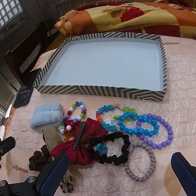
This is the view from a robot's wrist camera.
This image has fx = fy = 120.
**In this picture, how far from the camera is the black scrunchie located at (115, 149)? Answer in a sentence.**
The z-distance from the camera to the black scrunchie located at (115, 149) is 7.4 inches.

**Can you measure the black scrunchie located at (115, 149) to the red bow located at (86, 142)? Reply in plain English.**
Straight-line distance, the black scrunchie located at (115, 149) to the red bow located at (86, 142): 2.0 inches.

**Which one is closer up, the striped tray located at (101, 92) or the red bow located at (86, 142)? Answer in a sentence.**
Checking the striped tray located at (101, 92) against the red bow located at (86, 142), the one with less depth is the red bow.

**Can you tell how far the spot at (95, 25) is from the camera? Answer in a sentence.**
Measured from the camera, the spot at (95, 25) is 14.8 inches away.

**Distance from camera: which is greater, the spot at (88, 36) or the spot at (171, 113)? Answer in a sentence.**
Between the spot at (88, 36) and the spot at (171, 113), the one lying at greater depth is the spot at (88, 36).

